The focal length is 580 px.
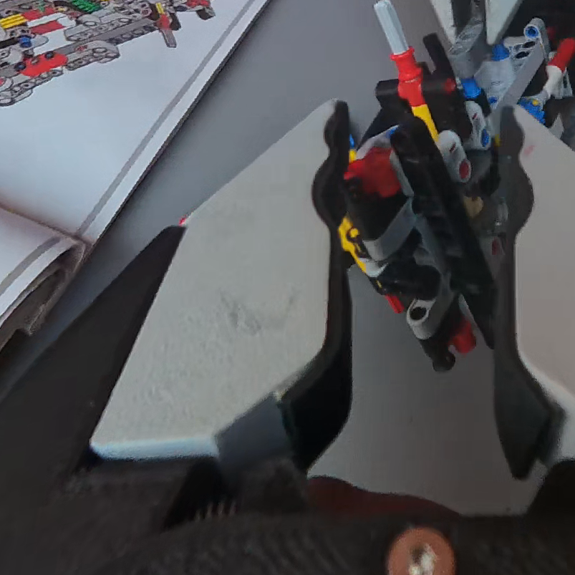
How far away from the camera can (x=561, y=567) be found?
52 mm

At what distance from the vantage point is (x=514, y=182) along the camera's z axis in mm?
96

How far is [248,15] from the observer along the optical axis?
0.848 ft

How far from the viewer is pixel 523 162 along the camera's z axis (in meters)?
0.10

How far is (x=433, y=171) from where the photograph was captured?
13.7 cm

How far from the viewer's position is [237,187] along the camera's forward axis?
105mm

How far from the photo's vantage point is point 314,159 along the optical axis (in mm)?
108

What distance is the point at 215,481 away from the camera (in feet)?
0.24

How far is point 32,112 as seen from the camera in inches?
8.64
